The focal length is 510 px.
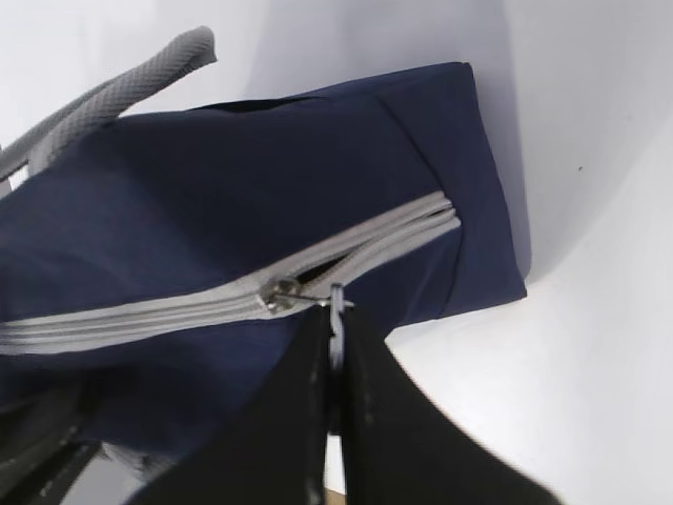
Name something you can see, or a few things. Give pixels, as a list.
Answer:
- slider (279,296)

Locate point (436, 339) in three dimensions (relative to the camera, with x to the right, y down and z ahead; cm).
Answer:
(6.6, 7.2, 35.0)

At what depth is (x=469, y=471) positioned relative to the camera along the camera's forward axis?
0.061 m

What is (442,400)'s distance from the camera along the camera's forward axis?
0.359 meters

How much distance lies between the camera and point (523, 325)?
310 mm

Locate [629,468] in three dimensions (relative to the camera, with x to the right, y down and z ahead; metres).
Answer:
(0.163, 0.132, 0.291)

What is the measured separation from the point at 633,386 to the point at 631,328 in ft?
0.109

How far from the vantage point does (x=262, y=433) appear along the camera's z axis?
0.070 m

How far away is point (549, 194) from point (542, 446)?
158mm

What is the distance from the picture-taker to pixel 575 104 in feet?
0.869

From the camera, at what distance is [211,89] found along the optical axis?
0.426 metres

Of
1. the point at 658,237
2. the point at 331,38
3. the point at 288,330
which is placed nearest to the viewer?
the point at 288,330

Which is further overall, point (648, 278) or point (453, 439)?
point (648, 278)

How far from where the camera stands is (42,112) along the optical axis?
0.622m

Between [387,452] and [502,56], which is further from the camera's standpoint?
[502,56]

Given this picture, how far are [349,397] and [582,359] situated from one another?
0.248 metres

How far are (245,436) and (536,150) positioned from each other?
0.833 ft

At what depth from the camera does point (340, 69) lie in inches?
13.63
